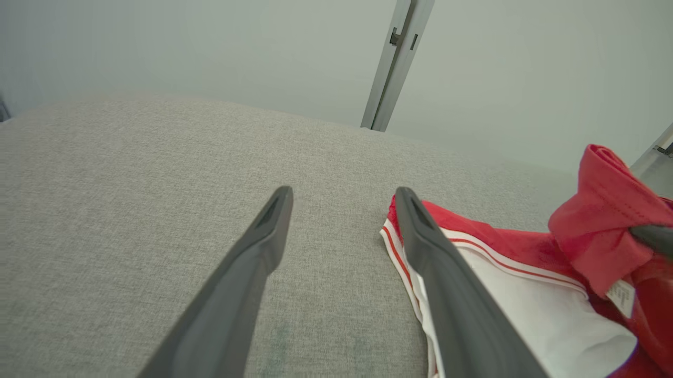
**Question:** Pick the farther one: the spot at (614, 53) or the spot at (506, 282).
**Answer:** spot at (614, 53)

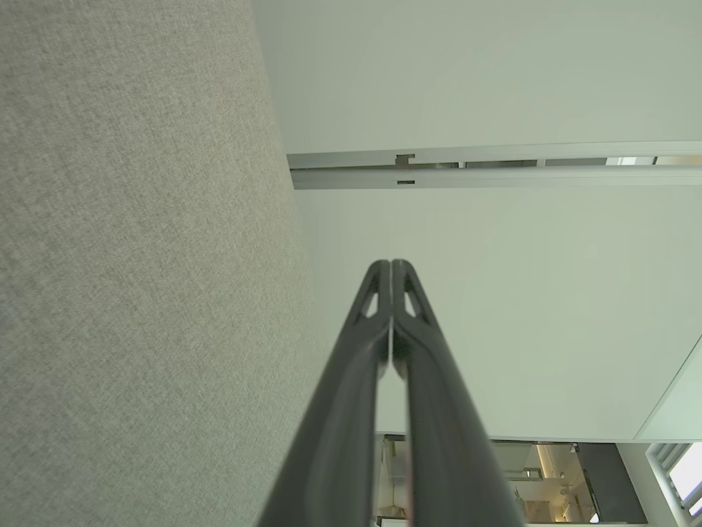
**Question:** Pick the farther one: the spot at (569, 187) or the spot at (141, 236).
**Answer:** spot at (569, 187)

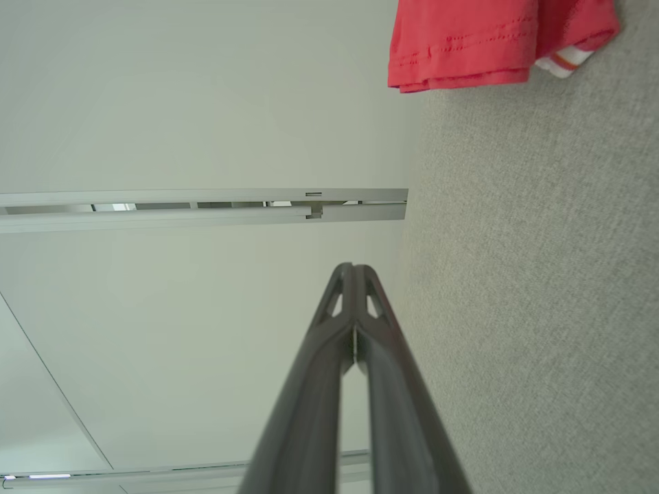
**Question:** Pick the farther one: the spot at (139, 226) or the spot at (623, 27).
**Answer:** spot at (139, 226)

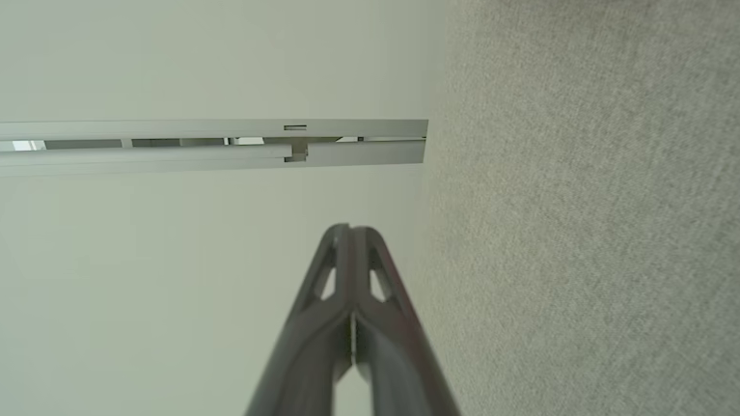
**Question:** Pick the farther one: the spot at (604, 333) or the spot at (534, 196).
**Answer:** spot at (534, 196)

